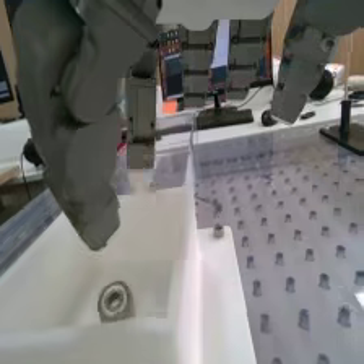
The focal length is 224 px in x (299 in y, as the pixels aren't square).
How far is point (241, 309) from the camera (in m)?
0.147
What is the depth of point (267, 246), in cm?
20.1
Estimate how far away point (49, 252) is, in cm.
15.9
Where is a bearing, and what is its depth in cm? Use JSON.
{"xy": [116, 301], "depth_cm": 17.0}
